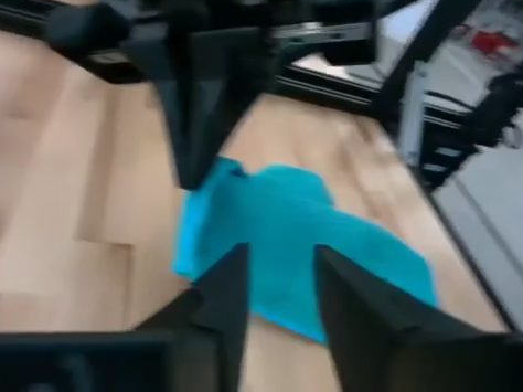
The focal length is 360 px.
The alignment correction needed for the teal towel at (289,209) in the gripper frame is 0.024 m right and 0.063 m down.
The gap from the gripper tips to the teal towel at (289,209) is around 0.208 m.
